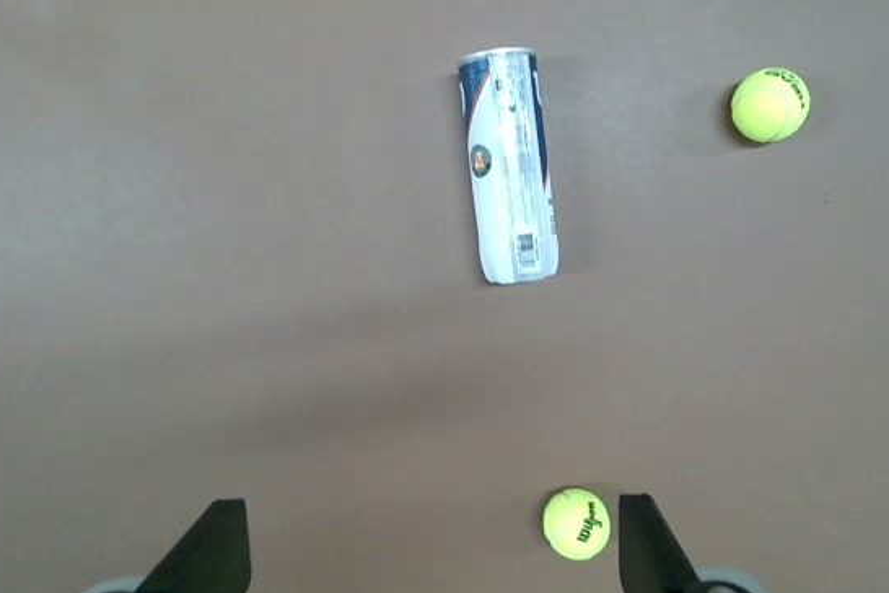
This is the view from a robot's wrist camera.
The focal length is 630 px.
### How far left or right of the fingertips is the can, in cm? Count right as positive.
4

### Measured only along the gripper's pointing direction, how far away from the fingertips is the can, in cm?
42

